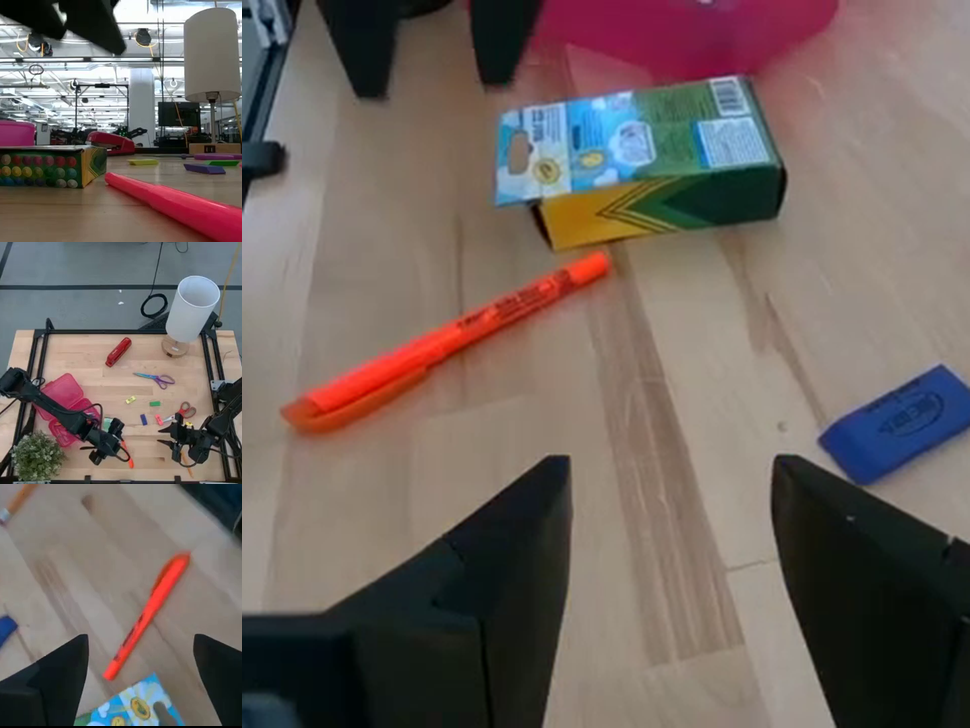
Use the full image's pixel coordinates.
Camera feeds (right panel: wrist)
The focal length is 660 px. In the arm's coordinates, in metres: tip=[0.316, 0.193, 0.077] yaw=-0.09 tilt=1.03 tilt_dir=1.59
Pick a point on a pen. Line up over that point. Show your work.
Pen: pixel (444, 344)
Spot straight below the gripper: (700, 632)
Gap right in the picture ≈ -0.086 m
Gap up in the picture ≈ 0.107 m
Picture right, in the arm's axes = (cos(yaw), sin(yaw)) = (cos(-0.09), sin(-0.09)) = (0.996, -0.090)
Picture up, in the arm's axes = (-sin(yaw), cos(yaw)) = (0.090, 0.996)
Move = gap right × picture right + gap up × picture up = -0.086 × (0.996, -0.090) + 0.107 × (0.090, 0.996) = (-0.076, 0.114) m
Goal = tip + move = (0.316, 0.193) + (-0.076, 0.114) = (0.240, 0.307) m
Length of the move = √((-0.076)² + 0.114²) = 0.137 m
Lined up before moving (within 0.02 m)? 0.137 ≥ 0.02, so no
